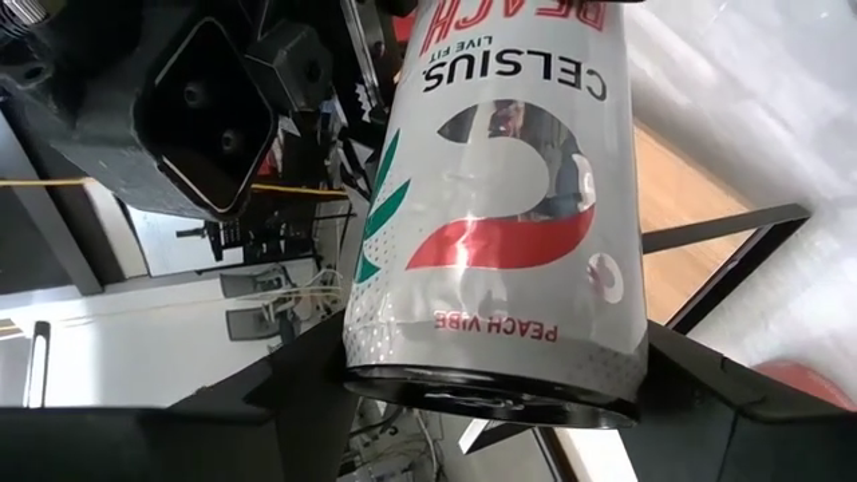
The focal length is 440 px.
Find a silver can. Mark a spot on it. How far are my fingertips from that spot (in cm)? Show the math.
Where the fingertips would meet: pixel (472, 322), depth ≈ 11.0 cm
Silver can: pixel (496, 319), depth ≈ 6.3 cm
Forward = object depth - fingertip depth = 6.3 - 11.0 = -4.7 cm
Right of the fingertips ≈ -0.1 cm
Down from the fingertips ≈ -0.8 cm
Distance = √(forward² + right² + down²) = √((-4.7)² + (-0.1)² + (-0.8)²) = 4.8 cm
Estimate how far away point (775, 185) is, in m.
0.264
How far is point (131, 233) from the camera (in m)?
3.617
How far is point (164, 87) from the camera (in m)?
0.102
